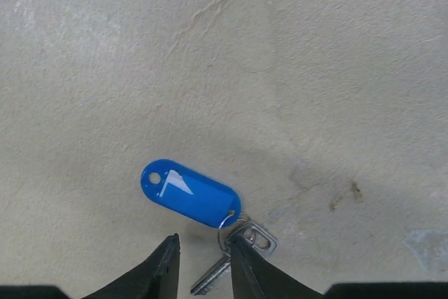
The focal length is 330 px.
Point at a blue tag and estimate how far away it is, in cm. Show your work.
Position in the image: (180, 188)
Endpoints: (143, 171), (238, 216)
Size in pixels = sqrt((238 - 143)^2 + (216 - 171)^2) = 105 px
Real size ≈ 4.9 cm
Depth = focal length * real size / size in pixels = 330 * 4.9 / 105 = 15.4 cm
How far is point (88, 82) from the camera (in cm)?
14.4
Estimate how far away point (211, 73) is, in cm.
14.1
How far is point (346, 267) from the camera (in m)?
0.168
